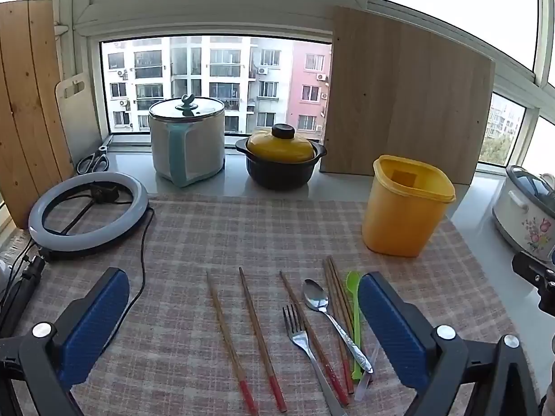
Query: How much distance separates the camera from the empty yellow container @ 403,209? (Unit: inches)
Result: 14.5
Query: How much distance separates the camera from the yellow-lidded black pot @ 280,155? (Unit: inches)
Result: 21.6
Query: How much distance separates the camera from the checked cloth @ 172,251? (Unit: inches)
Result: 16.8
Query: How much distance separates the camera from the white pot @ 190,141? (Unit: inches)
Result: 20.9
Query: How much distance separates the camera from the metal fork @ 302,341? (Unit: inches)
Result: 11.9
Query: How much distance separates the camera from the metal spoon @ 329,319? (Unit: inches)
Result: 13.0
